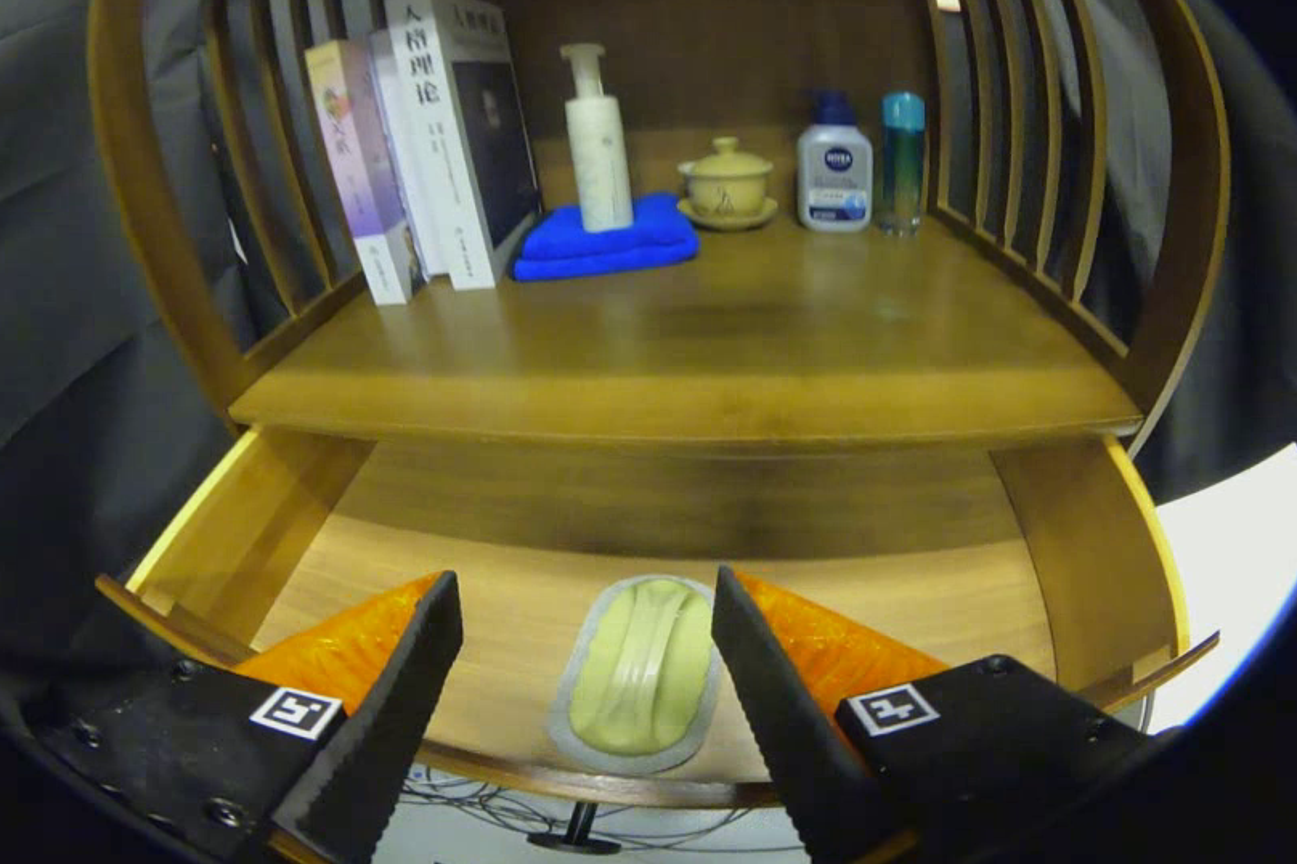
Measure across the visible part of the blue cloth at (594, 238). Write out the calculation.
True span ~ 12.6 cm
Opposite edges: (520, 249), (690, 225)
Apparent span = sqrt((690 - 520)**2 + (249 - 225)**2) = 172 px
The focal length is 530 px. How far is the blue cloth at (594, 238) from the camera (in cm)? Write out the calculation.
Depth = focal length * true span / apparent span = 530 * 12.6 / 172 = 38.8 cm
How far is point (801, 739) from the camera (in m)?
0.065
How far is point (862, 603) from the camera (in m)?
0.231
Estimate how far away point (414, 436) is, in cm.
24.5
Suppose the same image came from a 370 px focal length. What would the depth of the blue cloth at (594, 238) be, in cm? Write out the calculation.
Depth = focal length * true span / apparent span = 370 * 12.6 / 172 = 27.1 cm
